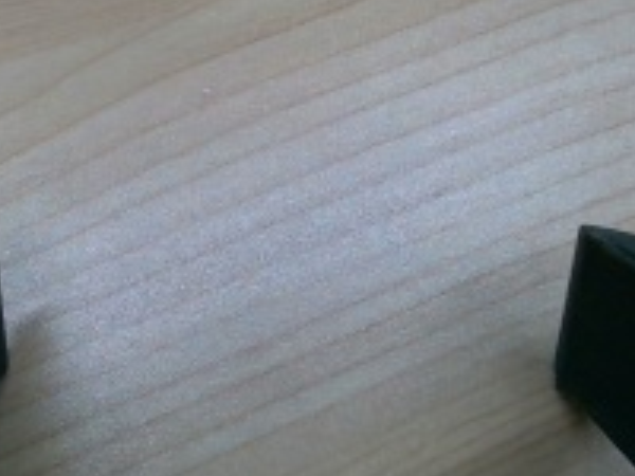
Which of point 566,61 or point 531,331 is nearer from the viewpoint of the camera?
point 531,331

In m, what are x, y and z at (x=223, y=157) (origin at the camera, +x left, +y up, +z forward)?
(0.016, 0.014, 0.117)

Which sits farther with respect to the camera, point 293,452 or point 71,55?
point 71,55

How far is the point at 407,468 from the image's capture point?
0.098 m

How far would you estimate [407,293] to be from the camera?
0.110m

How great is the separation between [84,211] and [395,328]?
53 mm

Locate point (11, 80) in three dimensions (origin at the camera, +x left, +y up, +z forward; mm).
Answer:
(56, 29, 118)

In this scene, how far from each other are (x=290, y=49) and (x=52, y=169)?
0.163 feet

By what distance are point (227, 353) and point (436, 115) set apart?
0.189ft

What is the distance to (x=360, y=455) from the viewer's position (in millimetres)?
98

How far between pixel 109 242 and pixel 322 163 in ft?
0.126

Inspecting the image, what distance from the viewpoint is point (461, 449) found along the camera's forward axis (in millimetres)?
100

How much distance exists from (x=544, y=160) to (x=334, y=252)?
4.2 centimetres

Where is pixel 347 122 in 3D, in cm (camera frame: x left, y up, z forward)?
(-0.5, 2.0, 12.4)

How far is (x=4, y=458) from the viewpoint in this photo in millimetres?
90

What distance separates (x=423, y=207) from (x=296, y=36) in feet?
0.138

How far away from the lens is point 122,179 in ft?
0.369

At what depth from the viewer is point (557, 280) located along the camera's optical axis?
0.114 meters

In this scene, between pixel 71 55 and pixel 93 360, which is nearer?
pixel 93 360

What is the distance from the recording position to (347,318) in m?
0.107

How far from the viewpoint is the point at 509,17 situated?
0.140 m
